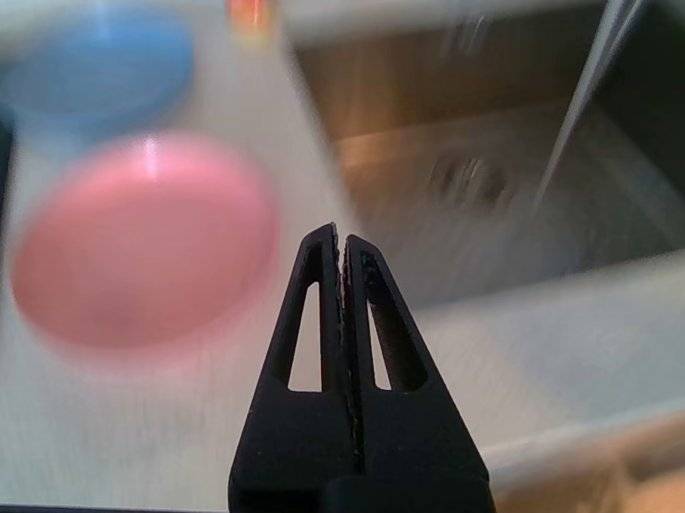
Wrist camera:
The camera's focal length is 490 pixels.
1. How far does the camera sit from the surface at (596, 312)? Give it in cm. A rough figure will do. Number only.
37
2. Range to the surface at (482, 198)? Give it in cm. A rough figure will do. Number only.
71
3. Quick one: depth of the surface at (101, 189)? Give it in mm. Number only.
411
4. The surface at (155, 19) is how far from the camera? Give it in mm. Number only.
537
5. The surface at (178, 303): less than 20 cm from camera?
No.
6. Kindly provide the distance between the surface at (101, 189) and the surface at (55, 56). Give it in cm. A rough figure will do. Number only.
22
